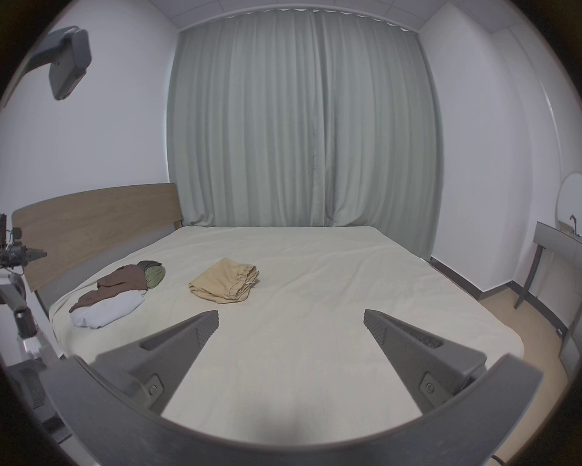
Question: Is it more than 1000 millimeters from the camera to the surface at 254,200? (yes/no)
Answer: yes

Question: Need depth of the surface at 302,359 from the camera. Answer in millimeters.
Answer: around 313 millimeters

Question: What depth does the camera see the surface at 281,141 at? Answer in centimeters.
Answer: around 126.0 centimeters

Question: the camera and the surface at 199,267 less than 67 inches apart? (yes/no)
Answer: yes

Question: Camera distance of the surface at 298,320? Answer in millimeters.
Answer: around 430 millimeters

